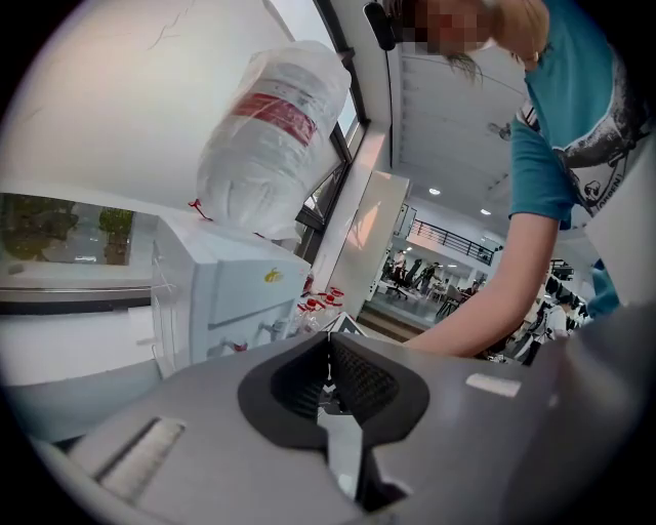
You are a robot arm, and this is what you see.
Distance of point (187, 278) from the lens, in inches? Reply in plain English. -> Measured from the camera, point (187, 278) is 5.8in away.
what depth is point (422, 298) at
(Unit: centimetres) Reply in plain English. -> The distance between the lens and point (422, 298) is 388.4cm.
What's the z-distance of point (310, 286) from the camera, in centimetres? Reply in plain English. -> Point (310, 286) appears at a camera distance of 136.1cm.
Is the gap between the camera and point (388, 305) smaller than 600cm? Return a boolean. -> true
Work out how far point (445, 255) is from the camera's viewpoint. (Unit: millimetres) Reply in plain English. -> Point (445, 255) lies at roughly 4703mm from the camera.
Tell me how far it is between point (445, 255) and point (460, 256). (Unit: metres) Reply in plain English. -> The distance separating point (445, 255) and point (460, 256) is roughly 0.598m.
